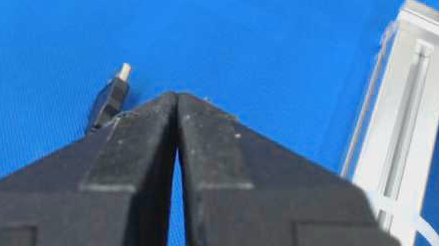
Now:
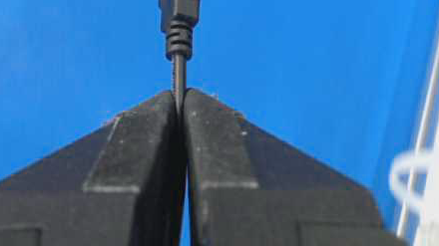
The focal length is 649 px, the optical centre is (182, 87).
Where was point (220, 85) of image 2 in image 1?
hidden
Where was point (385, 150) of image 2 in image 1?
hidden
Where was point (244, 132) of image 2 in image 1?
on the gripper
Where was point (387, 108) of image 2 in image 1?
hidden
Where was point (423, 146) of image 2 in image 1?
hidden
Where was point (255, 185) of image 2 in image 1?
on the gripper
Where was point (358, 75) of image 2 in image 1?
hidden
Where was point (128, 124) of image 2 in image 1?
on the gripper
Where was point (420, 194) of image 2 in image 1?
out of view
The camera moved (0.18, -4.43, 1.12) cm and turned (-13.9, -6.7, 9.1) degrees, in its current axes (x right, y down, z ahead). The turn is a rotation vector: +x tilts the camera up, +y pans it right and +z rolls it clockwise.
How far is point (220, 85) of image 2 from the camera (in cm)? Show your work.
Same point in image 1: hidden, so can't triangulate
Depth: about 26.2 cm
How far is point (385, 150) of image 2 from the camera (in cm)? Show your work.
Same point in image 1: hidden, so can't triangulate
Depth: about 25.2 cm
